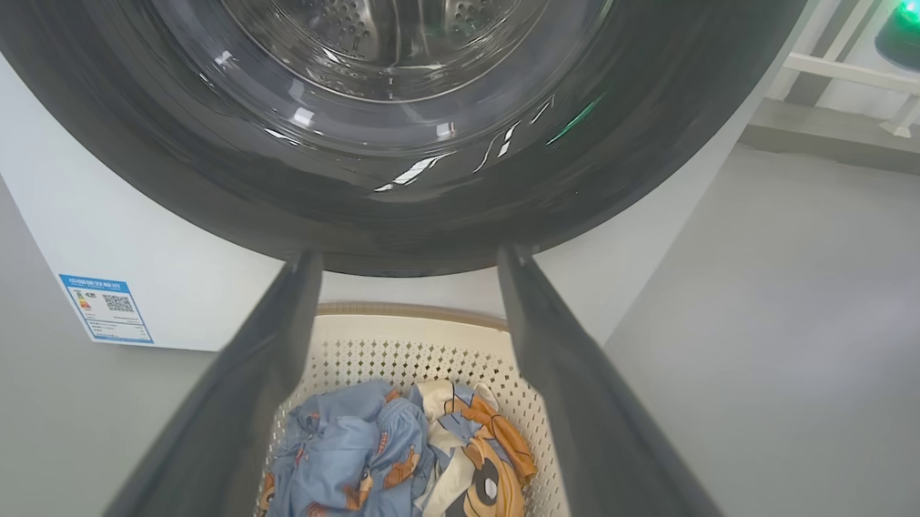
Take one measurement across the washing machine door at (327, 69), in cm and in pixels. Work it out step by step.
Physical span ≈ 46.1 cm
Edge pixels: (15, 69), (765, 69)
Span in the image = 765 - 15 = 750 px
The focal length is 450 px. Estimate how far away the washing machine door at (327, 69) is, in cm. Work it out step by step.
Distance from the camera = focal length × physical span / span in the image = 450 × 46.1 / 750 = 27.7 cm
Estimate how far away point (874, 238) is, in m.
0.969
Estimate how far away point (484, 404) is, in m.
0.468
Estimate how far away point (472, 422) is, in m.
0.434
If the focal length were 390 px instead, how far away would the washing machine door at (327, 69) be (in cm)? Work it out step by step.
Distance from the camera = focal length × physical span / span in the image = 390 × 46.1 / 750 = 24.0 cm
